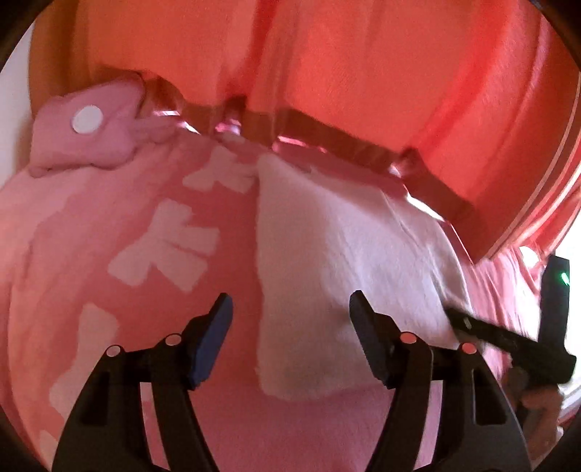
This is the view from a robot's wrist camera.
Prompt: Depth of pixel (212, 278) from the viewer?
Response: 0.189 meters.

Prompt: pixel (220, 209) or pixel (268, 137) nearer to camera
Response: Pixel (220, 209).

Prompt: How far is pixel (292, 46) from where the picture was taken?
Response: 0.213 meters.

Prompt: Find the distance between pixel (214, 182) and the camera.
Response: 0.276 meters.

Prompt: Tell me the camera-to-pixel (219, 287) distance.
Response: 0.186 meters.

